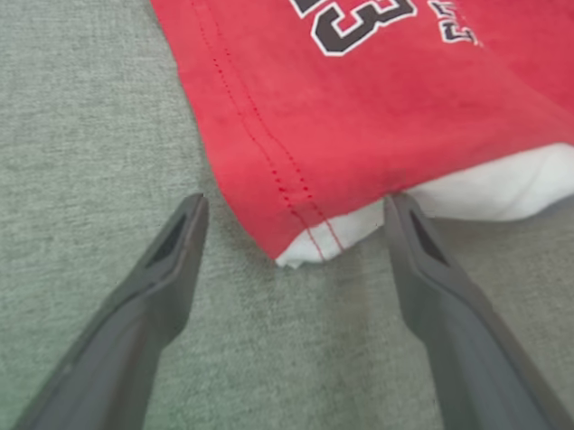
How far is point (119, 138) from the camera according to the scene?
0.129 meters

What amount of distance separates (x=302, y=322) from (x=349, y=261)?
0.022m

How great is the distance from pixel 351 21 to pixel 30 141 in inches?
4.07

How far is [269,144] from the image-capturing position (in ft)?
0.408

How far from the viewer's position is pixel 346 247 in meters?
0.119

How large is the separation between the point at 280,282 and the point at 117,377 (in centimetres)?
5.8

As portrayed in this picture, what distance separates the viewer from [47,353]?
10.4 centimetres

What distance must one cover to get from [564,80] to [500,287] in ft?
0.302

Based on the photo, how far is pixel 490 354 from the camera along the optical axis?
0.068 meters

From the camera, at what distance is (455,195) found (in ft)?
0.385

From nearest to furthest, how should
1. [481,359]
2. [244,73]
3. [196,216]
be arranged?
[481,359], [196,216], [244,73]

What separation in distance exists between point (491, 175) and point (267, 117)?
0.065m

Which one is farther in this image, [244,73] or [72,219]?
[244,73]

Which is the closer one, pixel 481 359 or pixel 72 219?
pixel 481 359

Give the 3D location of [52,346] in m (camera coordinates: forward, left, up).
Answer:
(0.104, 0.056, -0.031)

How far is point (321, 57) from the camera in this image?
135mm

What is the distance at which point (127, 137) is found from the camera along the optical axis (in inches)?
5.13

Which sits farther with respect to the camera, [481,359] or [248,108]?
[248,108]

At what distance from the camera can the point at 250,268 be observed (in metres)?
0.120

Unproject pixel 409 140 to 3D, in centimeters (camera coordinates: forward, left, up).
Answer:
(11.8, -3.3, 2.1)

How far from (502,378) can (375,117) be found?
3.14 inches

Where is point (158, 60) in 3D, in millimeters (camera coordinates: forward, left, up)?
(147, 44, 53)

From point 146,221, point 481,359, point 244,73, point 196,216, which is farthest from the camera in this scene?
point 244,73
